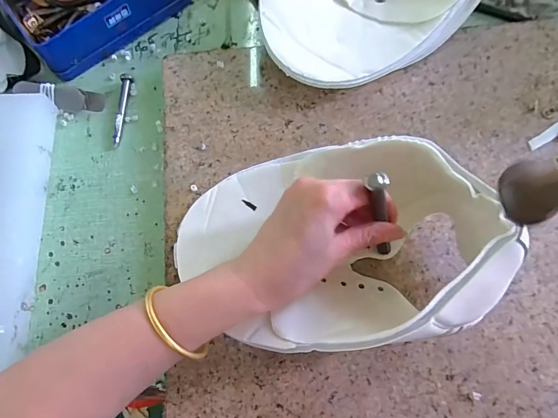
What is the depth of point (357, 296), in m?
0.206
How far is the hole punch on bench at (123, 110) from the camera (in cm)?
36.5
